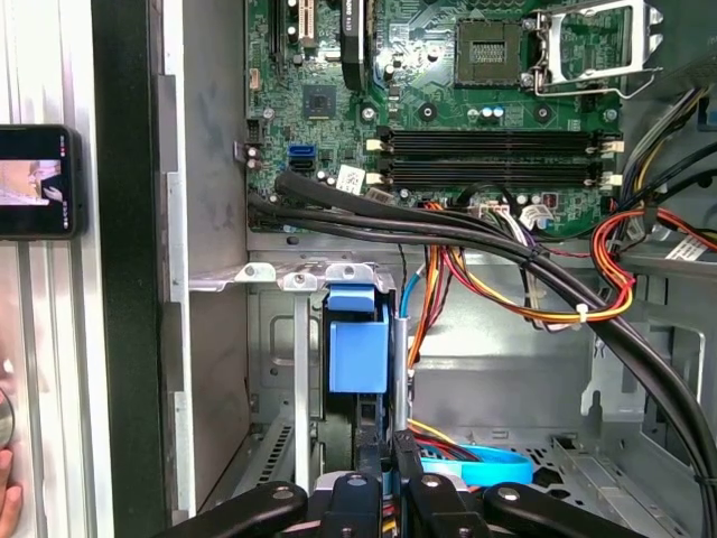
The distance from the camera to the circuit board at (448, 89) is 11.4 inches.
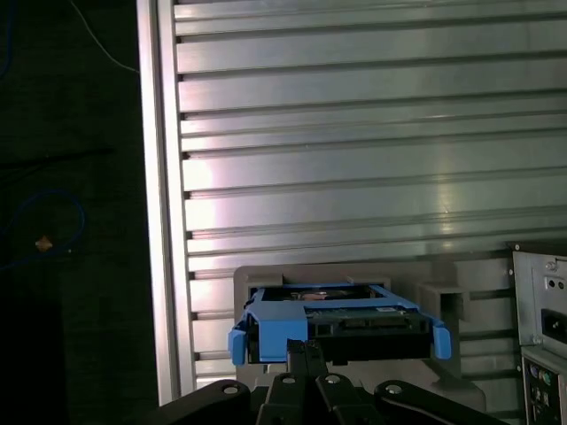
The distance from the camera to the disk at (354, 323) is 7.6 inches.
